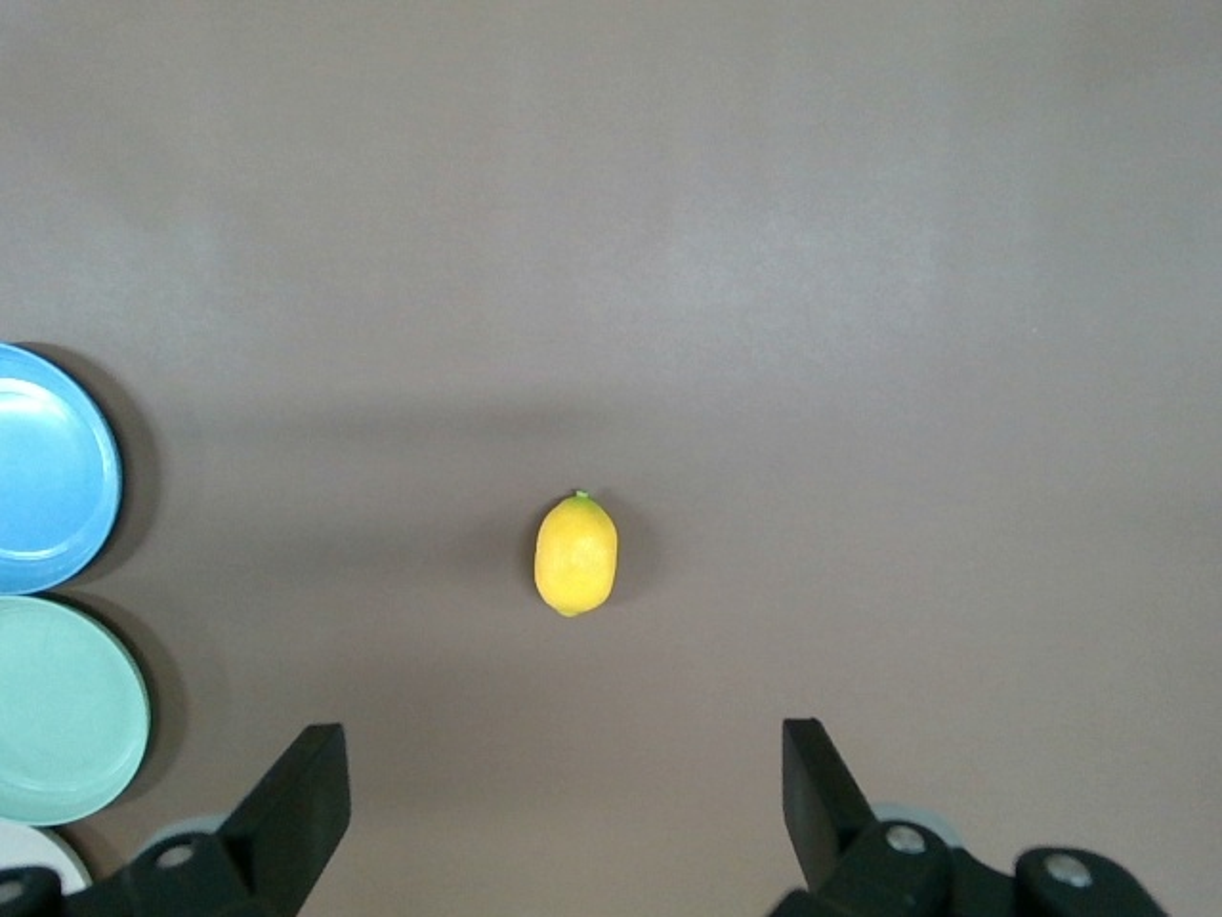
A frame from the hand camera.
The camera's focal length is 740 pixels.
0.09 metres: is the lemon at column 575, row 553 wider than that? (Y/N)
N.
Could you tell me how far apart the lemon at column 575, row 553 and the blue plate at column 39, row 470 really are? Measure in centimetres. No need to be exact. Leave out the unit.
43
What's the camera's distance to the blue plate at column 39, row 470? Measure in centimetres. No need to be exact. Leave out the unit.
57
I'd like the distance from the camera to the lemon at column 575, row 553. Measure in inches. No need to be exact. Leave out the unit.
21
